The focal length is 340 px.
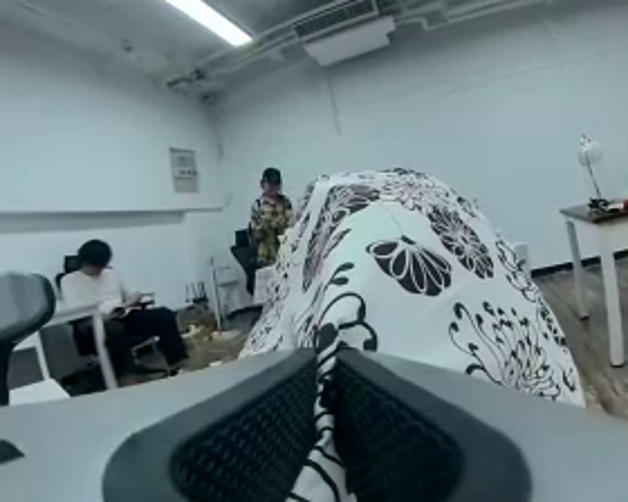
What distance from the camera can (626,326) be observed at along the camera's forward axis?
1621 millimetres

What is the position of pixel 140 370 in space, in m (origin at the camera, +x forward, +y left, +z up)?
(2.579, 1.377, -0.995)

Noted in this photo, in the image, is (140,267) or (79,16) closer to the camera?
(79,16)

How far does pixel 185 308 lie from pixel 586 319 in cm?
351.9

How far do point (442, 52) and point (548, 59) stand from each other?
1.151 m

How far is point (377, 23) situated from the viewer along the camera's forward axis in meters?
2.719

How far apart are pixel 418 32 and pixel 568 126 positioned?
1940 mm

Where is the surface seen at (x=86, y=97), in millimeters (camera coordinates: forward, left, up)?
(2660, 2201, 1359)

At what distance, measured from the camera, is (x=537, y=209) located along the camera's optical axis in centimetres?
301.7

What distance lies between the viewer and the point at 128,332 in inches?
89.26

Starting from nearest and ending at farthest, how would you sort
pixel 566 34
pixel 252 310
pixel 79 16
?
pixel 79 16, pixel 566 34, pixel 252 310

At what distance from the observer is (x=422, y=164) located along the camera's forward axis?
3.407 metres

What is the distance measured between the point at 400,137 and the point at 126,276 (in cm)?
316.4

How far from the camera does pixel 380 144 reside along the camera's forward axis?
3.547m

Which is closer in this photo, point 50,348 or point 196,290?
point 50,348

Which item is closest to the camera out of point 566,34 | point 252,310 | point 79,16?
point 79,16

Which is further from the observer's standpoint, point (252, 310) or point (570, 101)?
point (252, 310)

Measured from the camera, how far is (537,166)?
9.658 ft

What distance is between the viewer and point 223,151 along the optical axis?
14.214ft

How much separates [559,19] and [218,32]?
353.5cm

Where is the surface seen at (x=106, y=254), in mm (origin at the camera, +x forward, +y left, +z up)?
(2356, 1548, -73)

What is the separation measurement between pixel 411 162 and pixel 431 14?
160.7 centimetres

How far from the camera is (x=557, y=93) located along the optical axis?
271.1 centimetres
